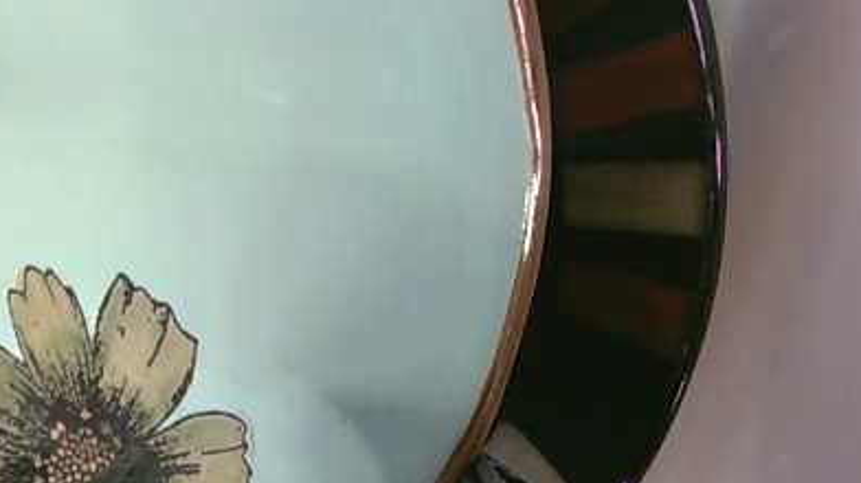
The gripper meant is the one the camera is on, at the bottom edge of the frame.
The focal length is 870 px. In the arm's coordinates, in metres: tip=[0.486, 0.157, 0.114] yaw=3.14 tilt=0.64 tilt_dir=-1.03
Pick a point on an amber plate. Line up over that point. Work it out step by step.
Amber plate: at (633, 240)
Spot straight below the gripper: (337, 428)
Error right in the picture ~ 0.049 m
Error up in the picture ~ 0.038 m
Picture right, in the arm's axes = (cos(yaw), sin(yaw)) = (cos(3.14), sin(3.14)) = (-1.000, 0.002)
Picture up, in the arm's axes = (-sin(yaw), cos(yaw)) = (-0.002, -1.000)
Move = error right * picture right + error up * picture up = 0.049 * (-1.000, 0.002) + 0.038 * (-0.002, -1.000) = (-0.049, -0.038) m
Target = tip + move = (0.486, 0.157) + (-0.049, -0.038) = (0.437, 0.119) m
Distance to move = sqrt((-0.049)**2 + (-0.038)**2) = 0.062 m
Lined up before moving (within 0.02 m)? 0.062 >= 0.02, so no
